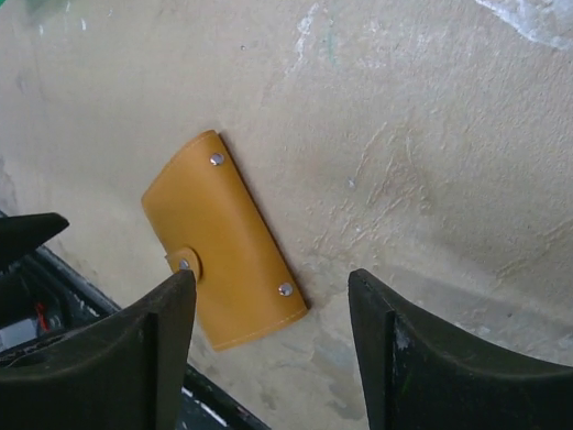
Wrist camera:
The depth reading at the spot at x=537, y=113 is 13 cm.
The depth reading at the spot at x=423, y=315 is 10 cm.
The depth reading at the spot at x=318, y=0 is 17 cm.
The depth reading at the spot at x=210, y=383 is 31 cm.
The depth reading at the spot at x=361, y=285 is 13 cm.
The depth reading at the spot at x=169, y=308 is 11 cm.
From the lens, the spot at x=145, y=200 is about 26 cm away.
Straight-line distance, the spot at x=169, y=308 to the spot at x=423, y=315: 6 cm.
